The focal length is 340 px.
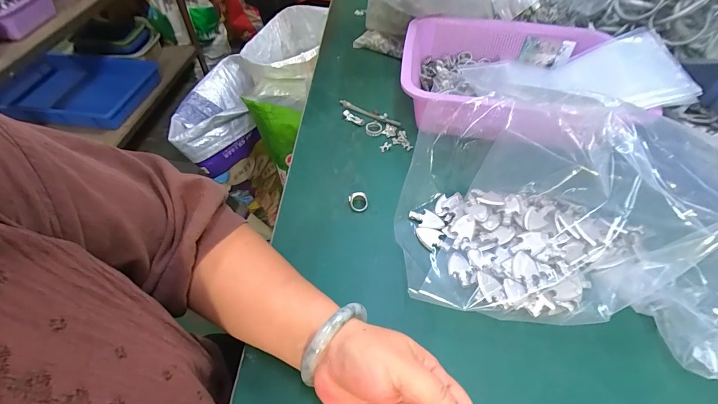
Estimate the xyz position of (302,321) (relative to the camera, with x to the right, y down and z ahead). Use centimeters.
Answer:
(-4.2, 8.8, 24.8)

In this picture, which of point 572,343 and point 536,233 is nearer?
point 572,343

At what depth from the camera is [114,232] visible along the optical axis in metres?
0.23

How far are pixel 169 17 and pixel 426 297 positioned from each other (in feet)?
5.45

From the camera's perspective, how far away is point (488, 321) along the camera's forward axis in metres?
0.31

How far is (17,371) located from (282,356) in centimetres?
15.2

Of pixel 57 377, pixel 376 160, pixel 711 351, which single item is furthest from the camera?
pixel 376 160

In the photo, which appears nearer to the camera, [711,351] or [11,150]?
[11,150]

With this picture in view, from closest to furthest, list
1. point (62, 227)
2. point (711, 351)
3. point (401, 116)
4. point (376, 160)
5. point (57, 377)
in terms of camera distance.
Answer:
point (57, 377) → point (62, 227) → point (711, 351) → point (376, 160) → point (401, 116)

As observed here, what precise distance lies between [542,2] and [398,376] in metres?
0.61

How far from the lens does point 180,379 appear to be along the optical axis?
0.21m

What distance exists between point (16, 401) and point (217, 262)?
14.5 centimetres

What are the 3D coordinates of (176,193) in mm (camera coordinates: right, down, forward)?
(-156, -8, 288)

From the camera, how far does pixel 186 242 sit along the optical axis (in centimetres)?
27.3

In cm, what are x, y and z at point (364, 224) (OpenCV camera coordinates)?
(0.6, 2.6, 38.0)

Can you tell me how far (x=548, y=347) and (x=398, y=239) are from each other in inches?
6.60

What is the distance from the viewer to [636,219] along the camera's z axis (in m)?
0.36

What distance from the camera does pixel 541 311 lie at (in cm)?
31.2

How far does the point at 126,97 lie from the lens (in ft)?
4.61

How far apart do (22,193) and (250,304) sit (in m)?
0.15

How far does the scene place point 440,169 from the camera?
39.4 cm

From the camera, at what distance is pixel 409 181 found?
0.39m

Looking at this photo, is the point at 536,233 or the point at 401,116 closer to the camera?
the point at 536,233
